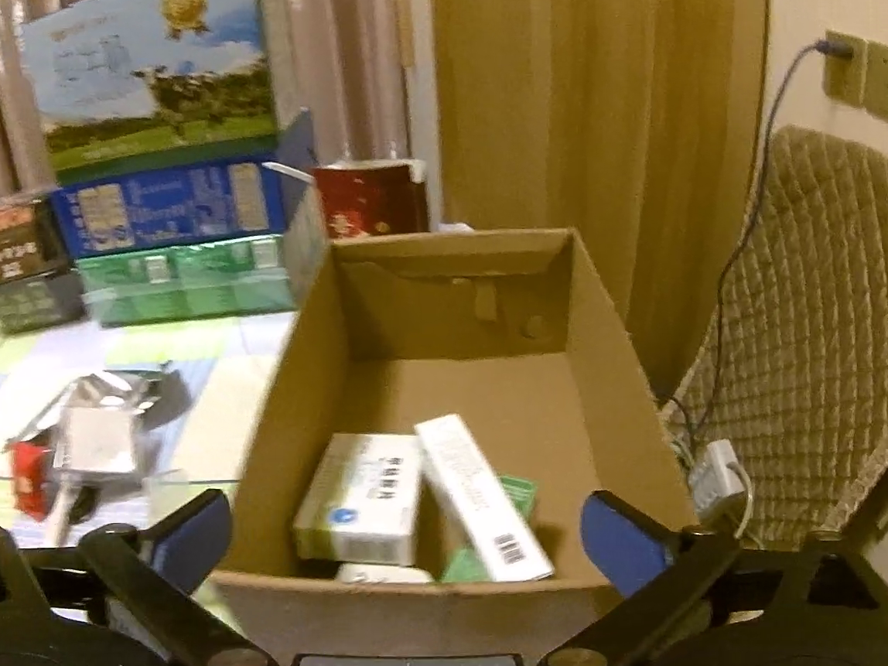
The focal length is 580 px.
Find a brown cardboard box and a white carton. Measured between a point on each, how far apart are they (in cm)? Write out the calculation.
Brown cardboard box: pixel (500, 330), depth ≈ 51.6 cm
White carton: pixel (466, 487), depth ≈ 29.4 cm
Difference across the image ≈ 10.6 cm
Depth difference = 51.6 - 29.4 = 22.2 cm
Straight-line distance = √(difference across the image² + depth difference²) = √(10.6² + 22.2²) = 24.6 cm
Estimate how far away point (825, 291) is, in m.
0.550
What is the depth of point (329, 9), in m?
1.296
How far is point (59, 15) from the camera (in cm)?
42.8
